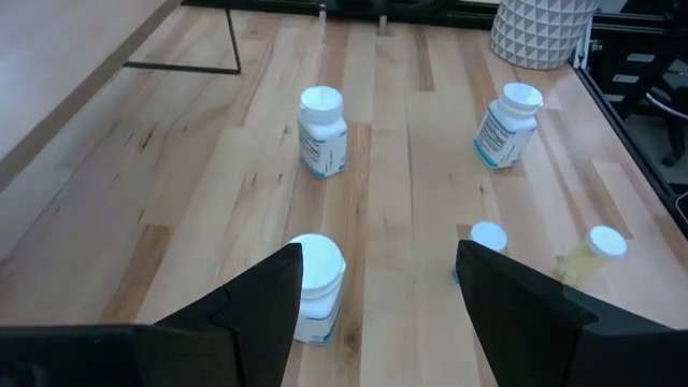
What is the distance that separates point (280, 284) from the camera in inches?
3.17

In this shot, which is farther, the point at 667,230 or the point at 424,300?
the point at 667,230

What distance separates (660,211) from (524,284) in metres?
0.418

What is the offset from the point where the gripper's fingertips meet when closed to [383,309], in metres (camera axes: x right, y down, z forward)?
(0.019, 0.072, 0.174)

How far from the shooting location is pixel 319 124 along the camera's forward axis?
31.2 centimetres

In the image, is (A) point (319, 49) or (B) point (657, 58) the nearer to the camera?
(A) point (319, 49)

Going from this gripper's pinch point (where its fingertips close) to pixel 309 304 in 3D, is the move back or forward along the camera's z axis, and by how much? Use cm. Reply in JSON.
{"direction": "forward", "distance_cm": 10.3}

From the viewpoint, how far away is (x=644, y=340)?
0.045m

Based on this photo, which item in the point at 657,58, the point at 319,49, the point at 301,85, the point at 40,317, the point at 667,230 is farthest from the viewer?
the point at 657,58

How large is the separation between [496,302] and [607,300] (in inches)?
11.63

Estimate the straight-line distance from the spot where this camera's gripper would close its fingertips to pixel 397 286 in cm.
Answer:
19.8

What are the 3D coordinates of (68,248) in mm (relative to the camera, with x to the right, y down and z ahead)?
(-245, 45, 303)

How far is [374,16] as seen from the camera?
62.3cm

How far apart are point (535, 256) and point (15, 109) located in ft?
1.310

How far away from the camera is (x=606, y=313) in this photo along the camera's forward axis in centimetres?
6.1

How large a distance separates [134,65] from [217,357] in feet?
1.863

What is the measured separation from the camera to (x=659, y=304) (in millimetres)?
299

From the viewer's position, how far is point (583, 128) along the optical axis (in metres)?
0.455

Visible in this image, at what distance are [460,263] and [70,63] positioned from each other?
0.271m

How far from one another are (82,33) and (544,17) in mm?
547

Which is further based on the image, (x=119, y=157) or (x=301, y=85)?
(x=301, y=85)

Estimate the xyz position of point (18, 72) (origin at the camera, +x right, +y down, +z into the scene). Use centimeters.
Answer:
(-20.6, -7.8, 21.6)

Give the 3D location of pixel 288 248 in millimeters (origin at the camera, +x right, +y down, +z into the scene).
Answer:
(-17, 15, 101)

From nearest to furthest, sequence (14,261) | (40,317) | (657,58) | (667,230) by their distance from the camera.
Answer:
(40,317)
(14,261)
(667,230)
(657,58)

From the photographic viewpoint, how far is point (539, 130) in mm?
447

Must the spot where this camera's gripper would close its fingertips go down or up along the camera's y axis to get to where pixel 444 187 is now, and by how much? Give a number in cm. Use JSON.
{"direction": "up", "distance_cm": 3.0}

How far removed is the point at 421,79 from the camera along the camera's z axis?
0.513m
